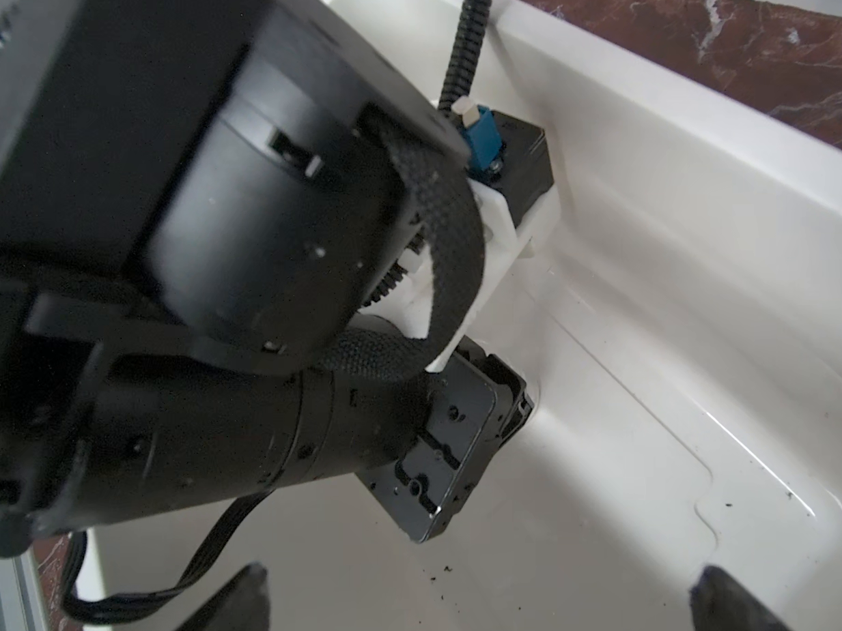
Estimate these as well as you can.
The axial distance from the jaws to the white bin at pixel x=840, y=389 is 2.6in.
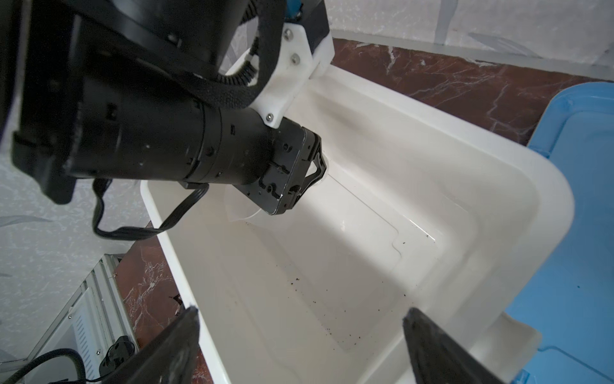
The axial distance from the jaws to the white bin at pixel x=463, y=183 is 3.6in.
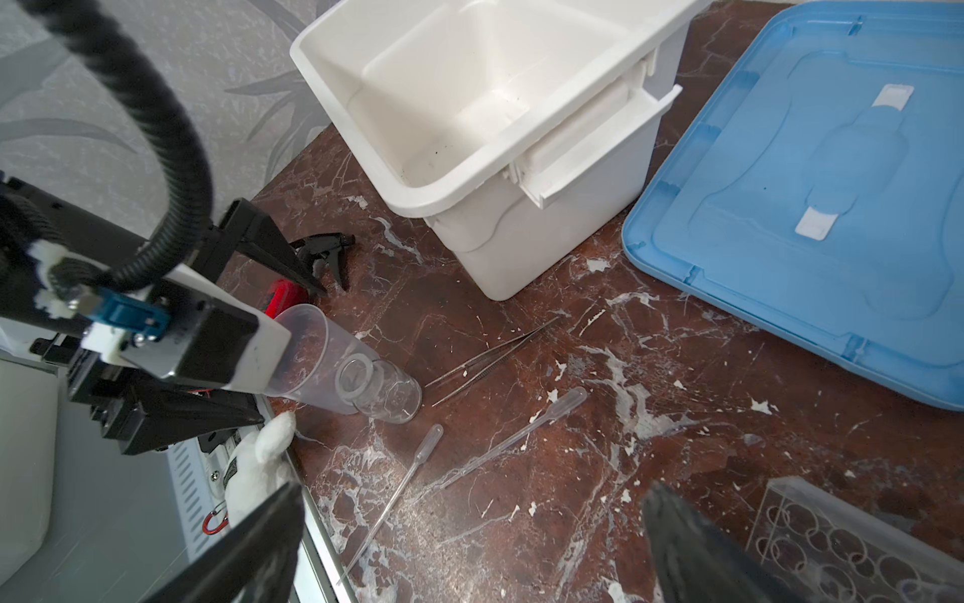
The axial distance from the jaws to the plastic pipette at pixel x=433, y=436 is 6.2in.
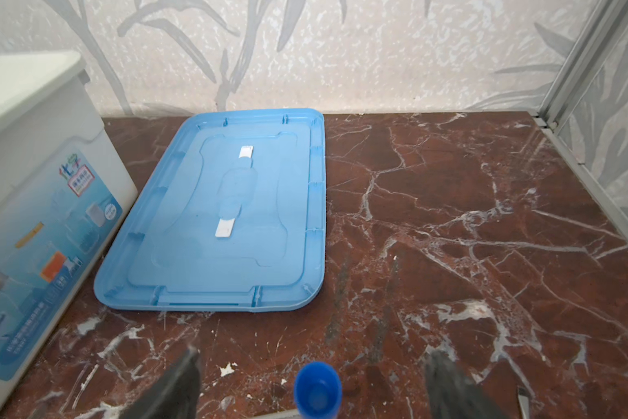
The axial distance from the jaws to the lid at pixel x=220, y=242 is 8.4in.
